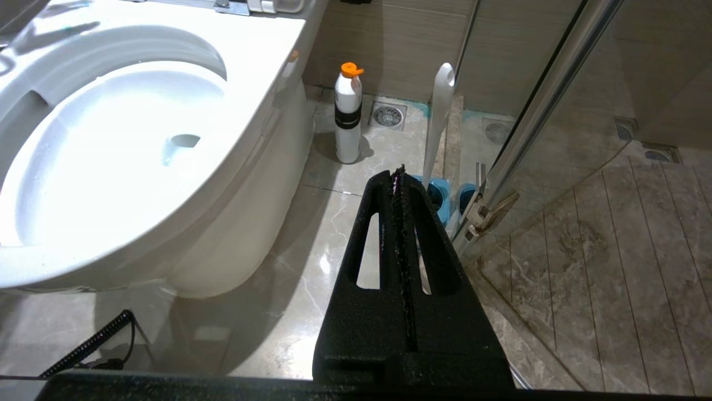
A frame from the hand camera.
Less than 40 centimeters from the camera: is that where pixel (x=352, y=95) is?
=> no
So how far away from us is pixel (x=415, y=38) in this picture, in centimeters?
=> It's roughly 86.7 centimeters from the lens.
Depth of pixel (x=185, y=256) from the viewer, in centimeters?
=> It's roughly 47.7 centimeters from the lens.
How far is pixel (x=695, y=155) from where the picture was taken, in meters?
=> 0.935 meters, roughly.
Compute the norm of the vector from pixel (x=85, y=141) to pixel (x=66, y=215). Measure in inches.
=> About 5.6 inches, straight-line.
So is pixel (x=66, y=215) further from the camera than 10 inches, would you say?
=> yes
